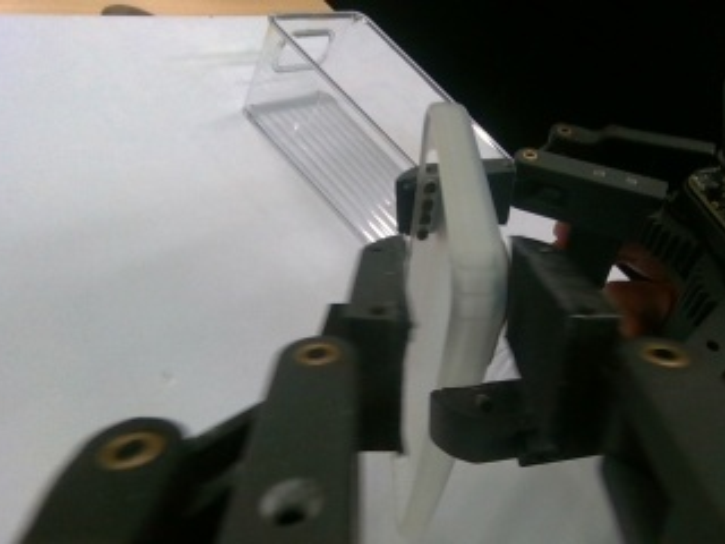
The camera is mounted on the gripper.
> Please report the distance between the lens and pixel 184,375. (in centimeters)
23.6
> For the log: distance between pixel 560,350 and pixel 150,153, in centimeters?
29.3
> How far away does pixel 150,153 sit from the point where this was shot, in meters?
0.305
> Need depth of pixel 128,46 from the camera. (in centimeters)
35.2
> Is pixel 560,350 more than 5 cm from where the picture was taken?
Yep.
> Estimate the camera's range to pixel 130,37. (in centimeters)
35.8
